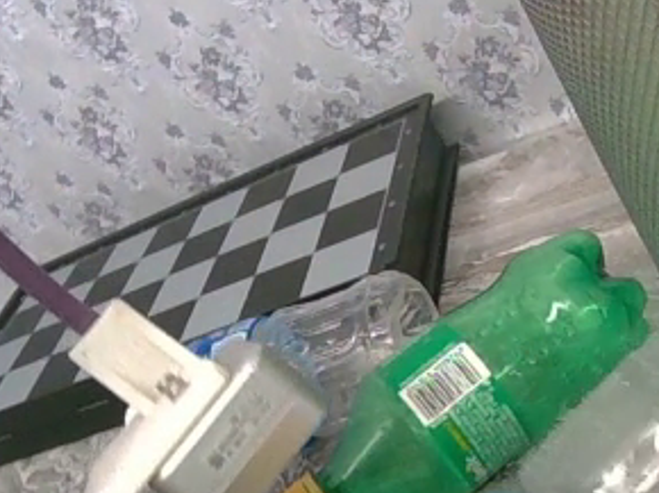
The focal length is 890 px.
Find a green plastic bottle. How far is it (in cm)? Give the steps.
Location: (480, 385)
Edge pixels: (414, 342), (510, 460)
Span in pixels = √((510 - 414)² + (460 - 342)²) = 152 px
Real span ≈ 5.7 cm
Depth = focal length · real span / span in pixels = 890 · 5.7 / 152 = 33.4 cm
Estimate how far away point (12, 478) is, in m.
0.554
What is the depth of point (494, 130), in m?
0.582
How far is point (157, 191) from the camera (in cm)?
67.8
